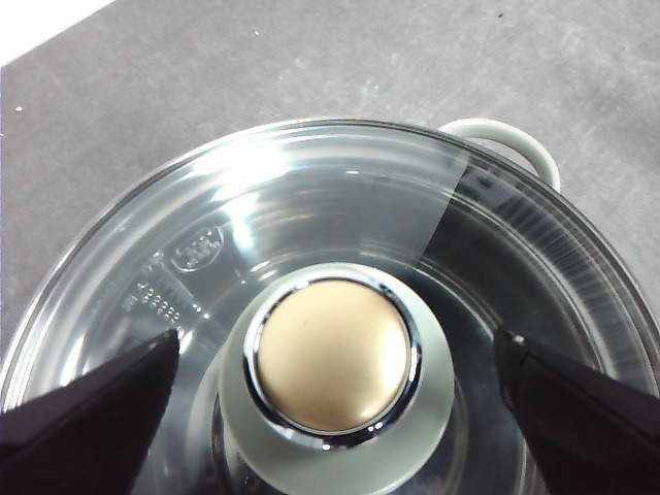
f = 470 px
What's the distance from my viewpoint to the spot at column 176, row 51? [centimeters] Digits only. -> 44.2
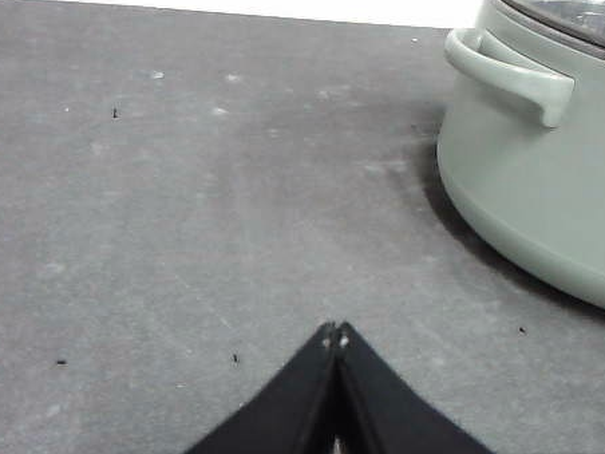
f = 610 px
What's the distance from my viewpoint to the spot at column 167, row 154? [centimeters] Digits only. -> 43.3
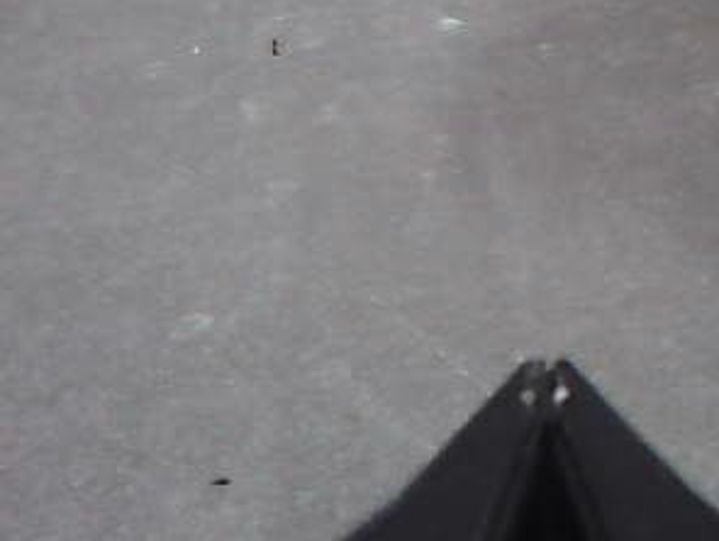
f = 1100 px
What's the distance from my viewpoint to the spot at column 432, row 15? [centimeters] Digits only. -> 51.6
